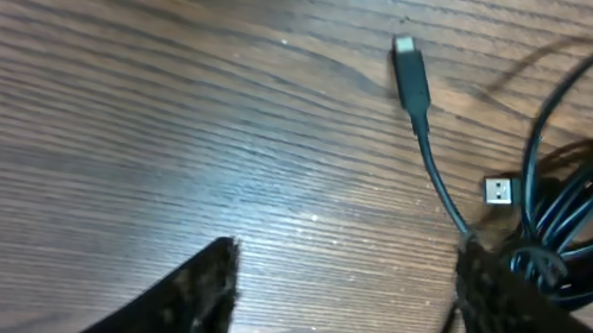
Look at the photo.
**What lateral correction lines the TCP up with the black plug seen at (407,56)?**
2.4 centimeters to the right to line up with the black plug seen at (407,56).

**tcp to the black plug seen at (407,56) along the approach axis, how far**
About 8.8 centimeters, forward only.

